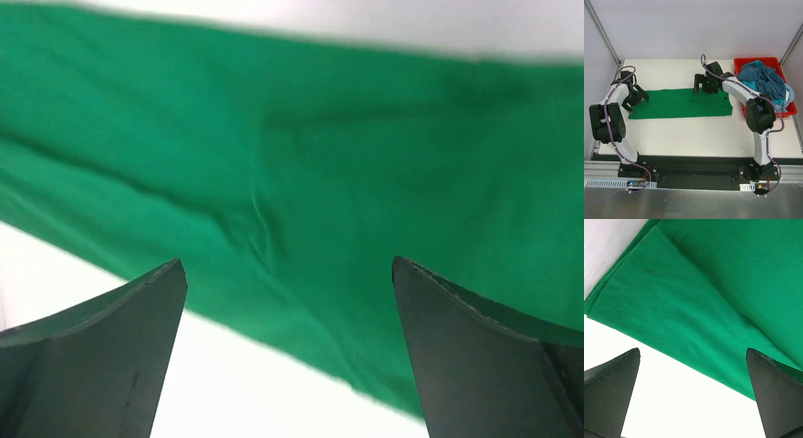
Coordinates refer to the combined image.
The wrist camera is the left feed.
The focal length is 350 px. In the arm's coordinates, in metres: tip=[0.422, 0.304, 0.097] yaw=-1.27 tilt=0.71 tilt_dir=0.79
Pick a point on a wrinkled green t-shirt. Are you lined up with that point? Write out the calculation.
Wrinkled green t-shirt: at (301, 183)
Going straight down, the gripper lands at: (340, 220)
Error right in the picture: about -0.026 m
Error up in the picture: about 0.023 m
Picture right, in the arm's axes = (cos(yaw), sin(yaw)) = (cos(-1.27), sin(-1.27)) = (0.296, -0.955)
Picture up, in the arm's axes = (-sin(yaw), cos(yaw)) = (0.955, 0.296)
Move = error right * picture right + error up * picture up = -0.026 * (0.296, -0.955) + 0.023 * (0.955, 0.296) = (0.014, 0.032) m
New position = tip + move = (0.422, 0.304) + (0.014, 0.032) = (0.436, 0.336) m
Distance to move = sqrt(0.014^2 + 0.032^2) = 0.035 m
Lined up (within 0.02 m)? 0.035 >= 0.02, so no
